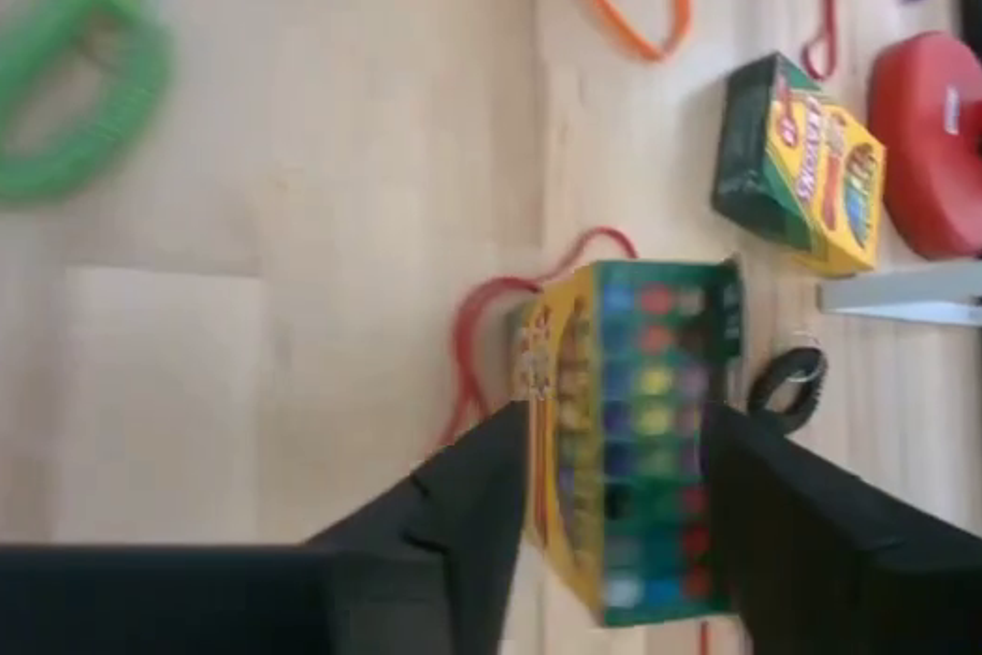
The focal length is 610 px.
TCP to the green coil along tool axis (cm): 6
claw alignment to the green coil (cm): 13 left; 7 up
